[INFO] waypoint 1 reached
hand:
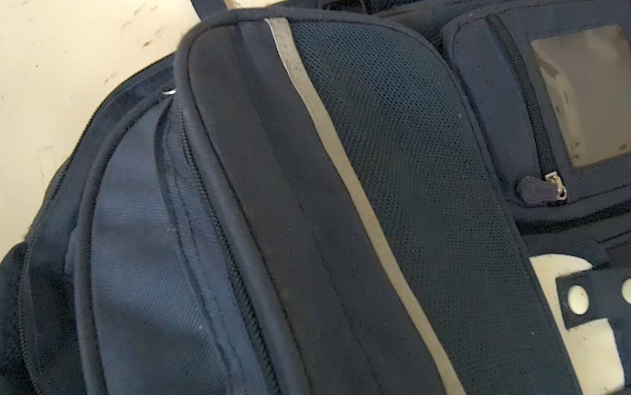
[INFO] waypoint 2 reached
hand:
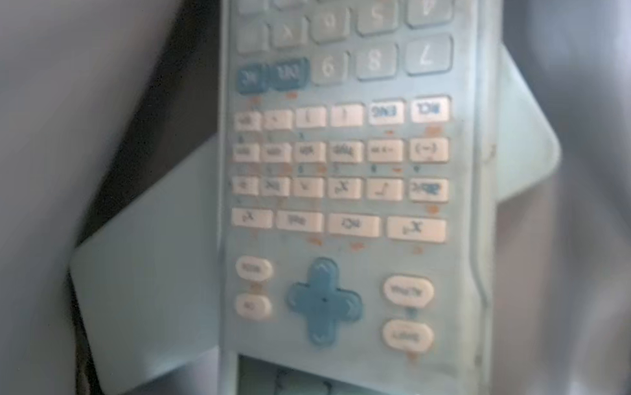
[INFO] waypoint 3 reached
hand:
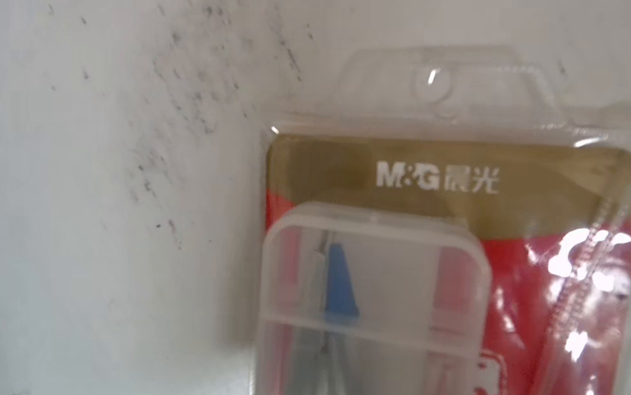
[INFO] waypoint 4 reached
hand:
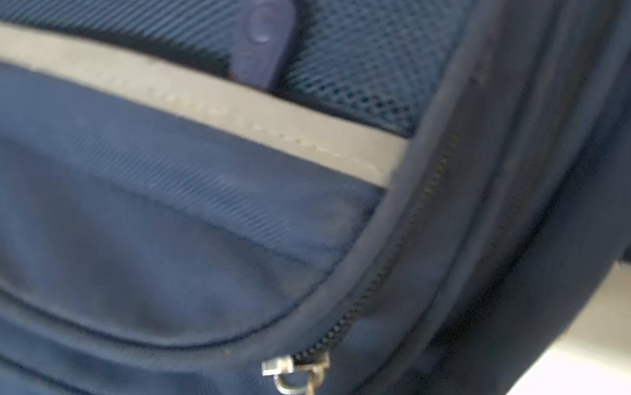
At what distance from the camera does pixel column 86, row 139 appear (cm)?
Approximately 9.9 centimetres
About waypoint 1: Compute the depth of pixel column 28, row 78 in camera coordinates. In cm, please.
Approximately 34.7 centimetres
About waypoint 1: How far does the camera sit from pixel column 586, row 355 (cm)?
Approximately 24.1 centimetres
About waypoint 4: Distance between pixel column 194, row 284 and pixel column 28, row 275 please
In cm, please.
Approximately 4.7 centimetres
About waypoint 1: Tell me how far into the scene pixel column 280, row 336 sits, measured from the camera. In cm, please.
Approximately 10.4 centimetres
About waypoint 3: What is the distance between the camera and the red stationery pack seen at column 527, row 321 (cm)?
Approximately 9.6 centimetres
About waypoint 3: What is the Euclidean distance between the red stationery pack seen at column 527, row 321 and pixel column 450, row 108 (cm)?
Approximately 4.7 centimetres
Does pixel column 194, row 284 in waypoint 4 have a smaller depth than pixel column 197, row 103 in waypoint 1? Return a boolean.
True
